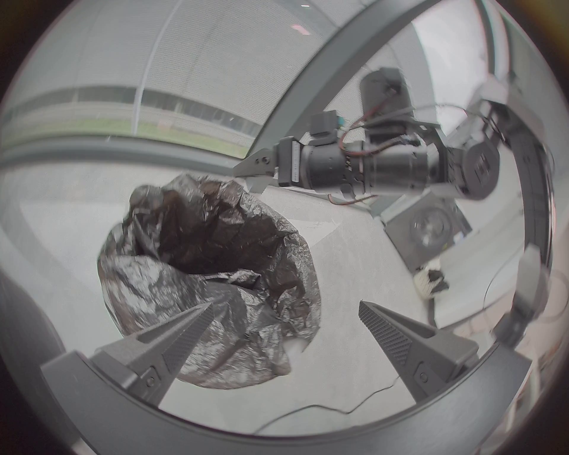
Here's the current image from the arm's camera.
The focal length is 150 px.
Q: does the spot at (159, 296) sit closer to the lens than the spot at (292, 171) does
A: yes
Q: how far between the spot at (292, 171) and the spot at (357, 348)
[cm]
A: Roughly 65.6 centimetres in a straight line.
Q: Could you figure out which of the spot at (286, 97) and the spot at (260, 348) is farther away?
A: That would be the spot at (286, 97).
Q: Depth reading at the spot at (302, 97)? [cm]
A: About 38.5 centimetres.
